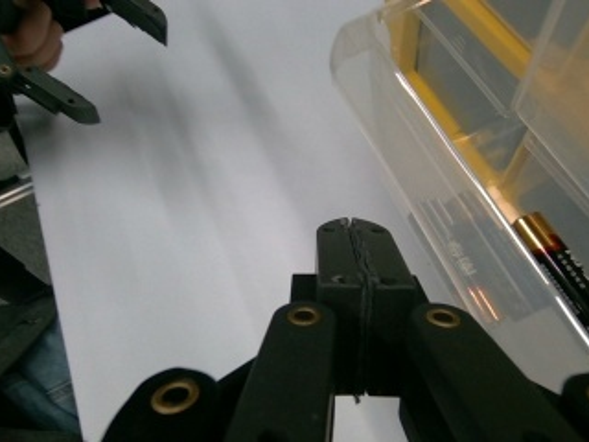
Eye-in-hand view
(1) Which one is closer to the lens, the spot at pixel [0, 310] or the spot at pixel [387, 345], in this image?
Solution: the spot at pixel [387, 345]
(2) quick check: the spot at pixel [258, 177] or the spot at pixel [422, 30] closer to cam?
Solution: the spot at pixel [422, 30]
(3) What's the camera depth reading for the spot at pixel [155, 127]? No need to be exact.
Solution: 15 inches
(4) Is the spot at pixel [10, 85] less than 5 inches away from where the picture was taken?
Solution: no
